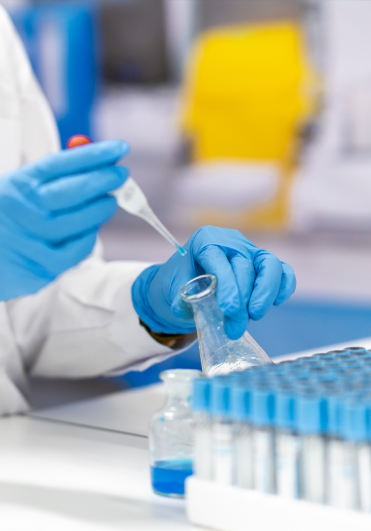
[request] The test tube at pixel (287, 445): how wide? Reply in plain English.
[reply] My estimate is 1.4 cm.
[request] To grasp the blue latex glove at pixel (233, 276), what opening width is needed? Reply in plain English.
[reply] Around 10.0 cm across.
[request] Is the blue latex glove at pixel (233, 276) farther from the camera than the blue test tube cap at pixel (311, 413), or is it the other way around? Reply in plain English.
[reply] The blue latex glove, I'd say.
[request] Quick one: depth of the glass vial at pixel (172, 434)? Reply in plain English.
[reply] About 68.9 cm.
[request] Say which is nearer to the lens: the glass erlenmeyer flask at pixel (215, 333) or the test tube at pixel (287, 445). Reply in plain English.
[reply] Closer: the test tube
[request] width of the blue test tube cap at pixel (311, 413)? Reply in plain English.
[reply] Best guess: 1.9 cm.
